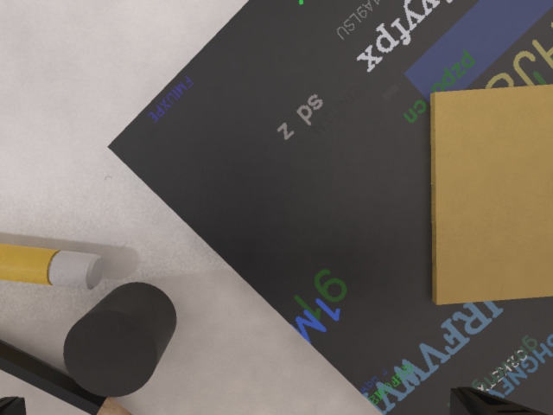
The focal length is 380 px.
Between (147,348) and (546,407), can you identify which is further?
(546,407)

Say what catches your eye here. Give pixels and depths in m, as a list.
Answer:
- cap (120,340): 0.111 m
- pencil (55,382): 0.132 m
- book (350,182): 0.123 m
- tile (492,194): 0.121 m

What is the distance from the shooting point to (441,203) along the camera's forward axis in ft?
0.397

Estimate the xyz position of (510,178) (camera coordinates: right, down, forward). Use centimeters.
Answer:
(7.4, -0.9, 12.0)

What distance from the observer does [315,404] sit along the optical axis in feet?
0.470

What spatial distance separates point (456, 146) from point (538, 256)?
0.046 m

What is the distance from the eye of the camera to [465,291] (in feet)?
0.411

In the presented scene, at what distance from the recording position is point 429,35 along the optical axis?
11.7cm

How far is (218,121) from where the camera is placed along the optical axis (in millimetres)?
119

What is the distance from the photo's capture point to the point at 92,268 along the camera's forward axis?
4.87 inches

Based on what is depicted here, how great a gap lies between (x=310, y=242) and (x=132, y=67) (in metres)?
0.082

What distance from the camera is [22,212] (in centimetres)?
13.1

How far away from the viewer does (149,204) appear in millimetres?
131

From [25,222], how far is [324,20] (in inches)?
4.73

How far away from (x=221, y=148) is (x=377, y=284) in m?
0.069

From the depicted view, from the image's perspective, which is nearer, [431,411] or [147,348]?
[147,348]

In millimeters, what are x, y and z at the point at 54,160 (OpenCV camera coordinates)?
(-75, -16, 128)
